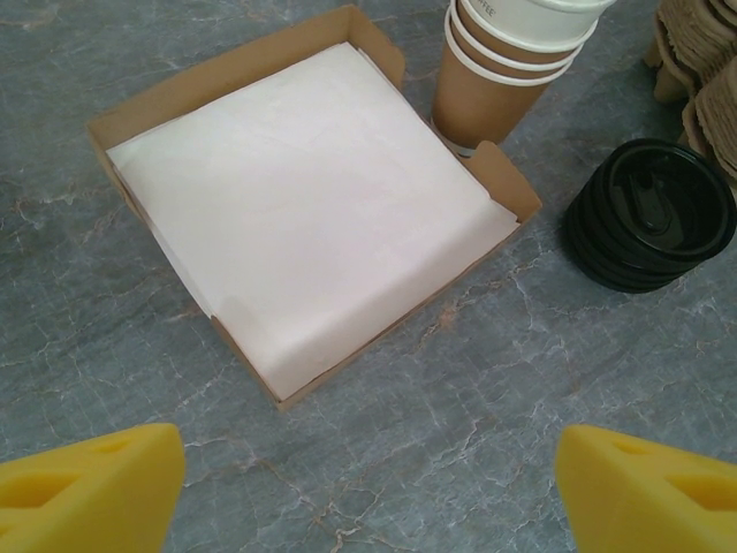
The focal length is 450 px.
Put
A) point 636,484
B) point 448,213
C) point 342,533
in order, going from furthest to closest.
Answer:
point 448,213, point 342,533, point 636,484

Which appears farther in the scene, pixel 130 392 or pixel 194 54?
pixel 194 54

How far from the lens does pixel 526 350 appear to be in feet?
1.035

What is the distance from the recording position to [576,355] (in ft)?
1.046

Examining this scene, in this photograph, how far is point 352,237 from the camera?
0.295 m

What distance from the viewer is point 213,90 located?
1.033ft

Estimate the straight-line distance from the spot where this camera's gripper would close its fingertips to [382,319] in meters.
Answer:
0.187

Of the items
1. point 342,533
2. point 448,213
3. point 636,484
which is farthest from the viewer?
point 448,213

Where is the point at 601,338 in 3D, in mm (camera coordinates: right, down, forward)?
(173, 44, 326)

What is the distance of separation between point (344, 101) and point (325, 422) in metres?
0.226

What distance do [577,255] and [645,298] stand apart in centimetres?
6.6

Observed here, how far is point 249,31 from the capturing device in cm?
38.7

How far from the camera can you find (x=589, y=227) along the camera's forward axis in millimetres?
305

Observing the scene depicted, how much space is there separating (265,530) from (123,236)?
0.209 m

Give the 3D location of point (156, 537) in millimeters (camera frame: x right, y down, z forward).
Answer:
(-39, 49, 84)

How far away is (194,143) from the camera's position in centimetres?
30.4

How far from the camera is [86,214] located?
30.9 centimetres

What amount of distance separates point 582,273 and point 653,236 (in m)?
0.056

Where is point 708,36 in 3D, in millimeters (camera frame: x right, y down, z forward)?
(267, -186, 347)

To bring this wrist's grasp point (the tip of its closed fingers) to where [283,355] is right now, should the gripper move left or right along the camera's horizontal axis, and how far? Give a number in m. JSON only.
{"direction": "left", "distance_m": 0.046}

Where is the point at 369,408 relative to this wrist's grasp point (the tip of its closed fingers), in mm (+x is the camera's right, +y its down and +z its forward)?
(3, 48, 194)

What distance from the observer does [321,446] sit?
276 millimetres

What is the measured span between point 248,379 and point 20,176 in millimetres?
216

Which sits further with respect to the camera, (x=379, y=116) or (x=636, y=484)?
(x=379, y=116)

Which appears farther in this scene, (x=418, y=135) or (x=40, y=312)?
(x=418, y=135)

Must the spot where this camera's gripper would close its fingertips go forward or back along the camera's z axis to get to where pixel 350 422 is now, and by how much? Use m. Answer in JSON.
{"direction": "forward", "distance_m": 0.190}

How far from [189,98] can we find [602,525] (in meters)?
0.324
